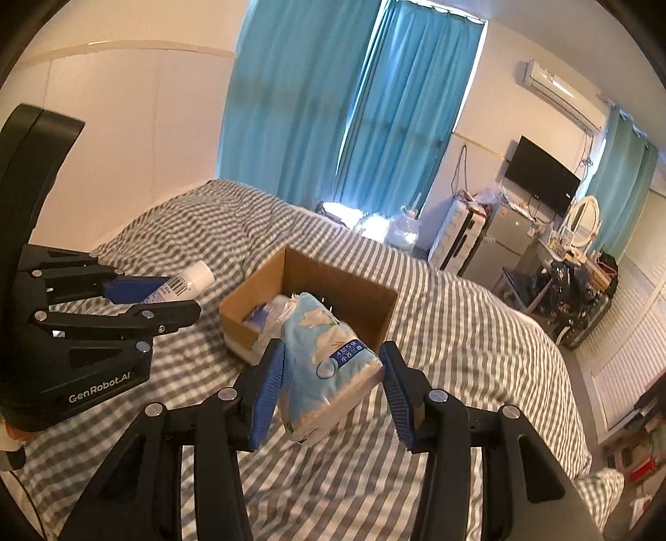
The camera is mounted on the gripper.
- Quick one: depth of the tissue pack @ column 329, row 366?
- around 10.2 centimetres
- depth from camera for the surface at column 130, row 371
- around 7.4 centimetres
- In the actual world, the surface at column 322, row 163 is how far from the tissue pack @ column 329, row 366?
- around 218.4 centimetres
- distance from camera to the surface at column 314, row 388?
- around 9.8 centimetres
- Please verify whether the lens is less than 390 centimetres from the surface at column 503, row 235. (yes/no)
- yes
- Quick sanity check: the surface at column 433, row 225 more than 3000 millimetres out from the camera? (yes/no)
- no
